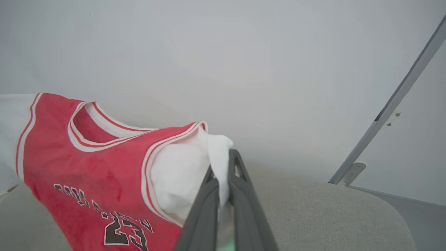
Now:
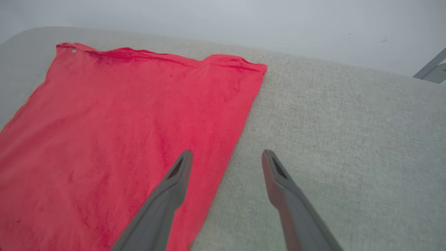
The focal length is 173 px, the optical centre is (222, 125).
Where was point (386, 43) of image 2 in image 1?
[306, 150]
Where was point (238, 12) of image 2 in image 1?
[221, 133]
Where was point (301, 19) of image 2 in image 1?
[256, 138]
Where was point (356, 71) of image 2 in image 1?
[283, 175]
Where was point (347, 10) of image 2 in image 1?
[280, 136]
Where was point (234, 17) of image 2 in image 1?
[218, 135]
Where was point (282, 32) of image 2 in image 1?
[247, 143]
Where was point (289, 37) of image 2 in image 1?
[251, 145]
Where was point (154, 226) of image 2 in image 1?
on the gripper
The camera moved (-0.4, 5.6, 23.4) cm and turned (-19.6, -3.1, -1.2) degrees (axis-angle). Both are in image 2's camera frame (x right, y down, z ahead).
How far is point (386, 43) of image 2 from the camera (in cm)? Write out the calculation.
In image 1: (306, 150)
Lens distortion: too large to triangulate
Depth by eye ≈ 31.6 cm
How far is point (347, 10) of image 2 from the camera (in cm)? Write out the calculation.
In image 1: (280, 136)
Lens distortion: too large to triangulate
Depth by eye ≈ 29.2 cm
